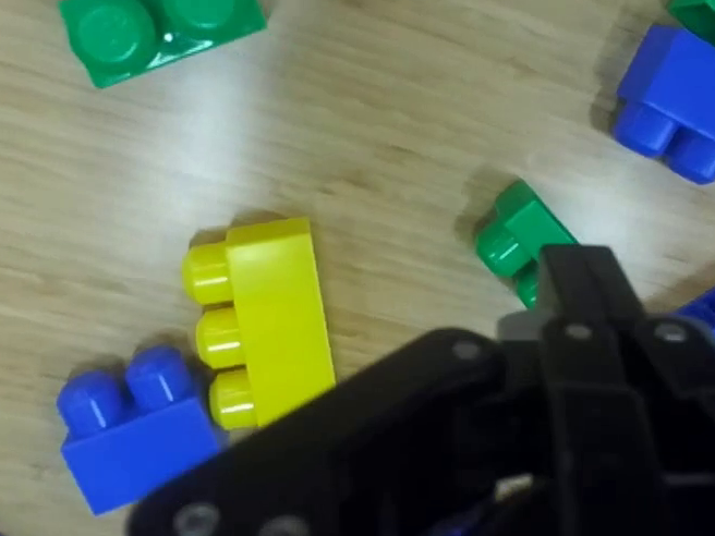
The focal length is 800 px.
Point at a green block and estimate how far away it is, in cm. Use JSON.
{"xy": [534, 227], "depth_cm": 36.4}
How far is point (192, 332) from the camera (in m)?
0.379
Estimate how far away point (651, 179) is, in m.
0.402
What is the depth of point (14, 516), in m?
0.384
